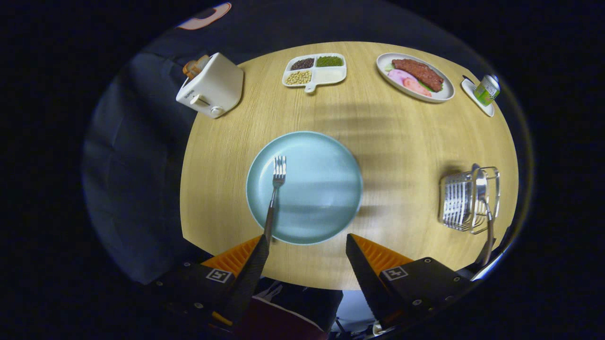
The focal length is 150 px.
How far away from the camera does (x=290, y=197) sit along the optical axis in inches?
10.59

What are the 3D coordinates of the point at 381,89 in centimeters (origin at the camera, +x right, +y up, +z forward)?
(16.4, 21.8, 25.7)

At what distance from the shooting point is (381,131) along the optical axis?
9.73 inches

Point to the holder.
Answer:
(461,200)

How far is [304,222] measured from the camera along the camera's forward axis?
0.25 meters

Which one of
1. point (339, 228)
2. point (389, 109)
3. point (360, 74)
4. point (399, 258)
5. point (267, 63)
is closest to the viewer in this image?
point (399, 258)

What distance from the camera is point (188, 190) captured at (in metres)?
0.37

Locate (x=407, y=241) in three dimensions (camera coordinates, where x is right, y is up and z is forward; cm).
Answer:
(17.3, -12.9, 20.2)

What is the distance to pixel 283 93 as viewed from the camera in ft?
1.06

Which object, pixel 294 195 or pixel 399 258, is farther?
pixel 294 195

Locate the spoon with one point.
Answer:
(481, 185)

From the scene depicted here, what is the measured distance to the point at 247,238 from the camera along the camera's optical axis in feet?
0.96

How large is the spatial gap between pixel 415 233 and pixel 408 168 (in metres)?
0.13

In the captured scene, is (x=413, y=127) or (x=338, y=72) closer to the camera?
(x=413, y=127)

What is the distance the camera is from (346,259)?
0.23 metres

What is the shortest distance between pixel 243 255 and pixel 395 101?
369 millimetres

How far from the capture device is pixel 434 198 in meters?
0.20

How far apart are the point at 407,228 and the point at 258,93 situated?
49.0 centimetres

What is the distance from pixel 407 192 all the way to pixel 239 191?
1.064 ft
